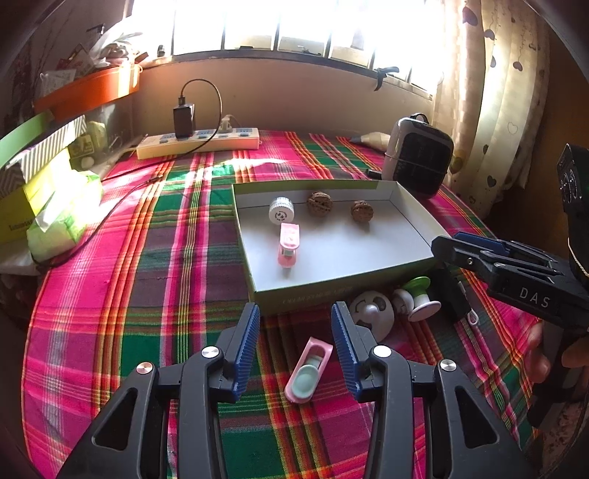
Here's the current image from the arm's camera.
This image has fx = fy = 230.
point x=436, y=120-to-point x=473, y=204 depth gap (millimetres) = 281
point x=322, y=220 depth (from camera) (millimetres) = 268
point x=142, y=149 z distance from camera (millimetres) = 341
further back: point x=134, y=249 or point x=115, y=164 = point x=115, y=164
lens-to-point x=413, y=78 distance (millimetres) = 497
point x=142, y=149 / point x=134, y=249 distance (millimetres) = 274
